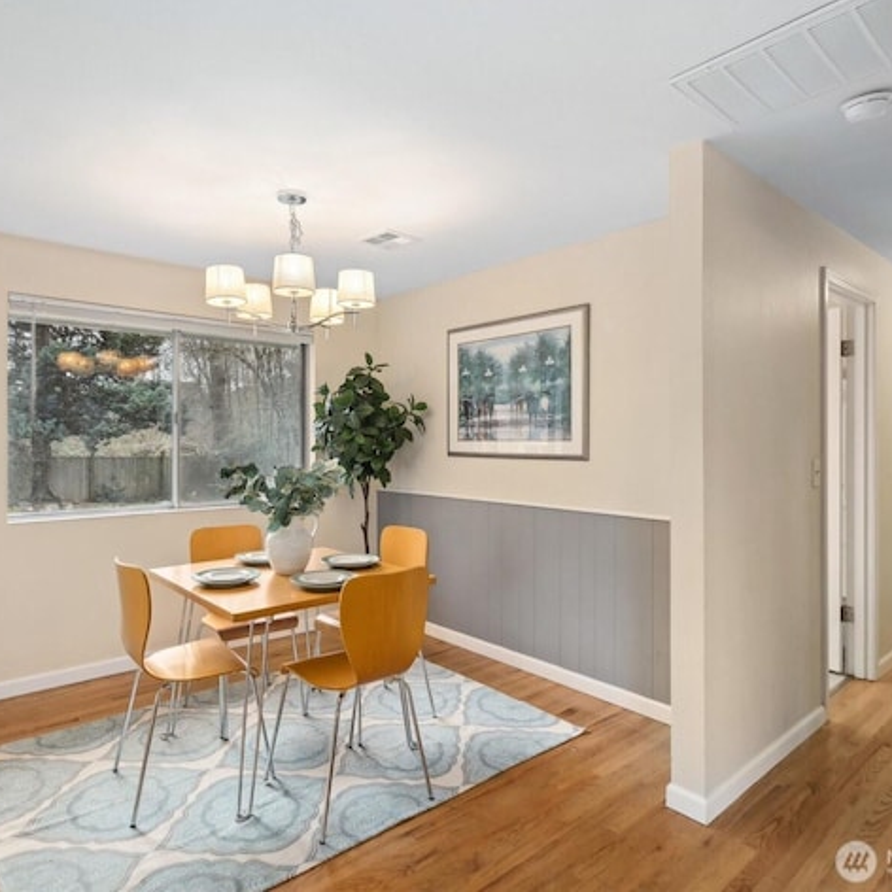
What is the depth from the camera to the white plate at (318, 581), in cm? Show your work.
Edges: (292, 578), (349, 578)
True size across the line of sight ≈ 22.9 cm
Apparent size = 349 - 292 = 57 px
Focal length ≈ 630 px
Distance = focal length · true size / apparent size = 630 · 22.9 / 57 = 253.1 cm
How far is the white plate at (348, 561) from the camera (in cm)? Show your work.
Edges: (323, 561), (380, 561)
True size across the line of sight ≈ 25.9 cm
Apparent size = 380 - 323 = 57 px
Distance = focal length · true size / apparent size = 630 · 25.9 / 57 = 286.3 cm
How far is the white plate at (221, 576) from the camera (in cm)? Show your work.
Edges: (193, 579), (259, 573)
True size across the line of sight ≈ 27.0 cm
Apparent size = √((259 - 193)² + (579 - 573)²) = 66 px
Distance = focal length · true size / apparent size = 630 · 27.0 / 66 = 257.7 cm
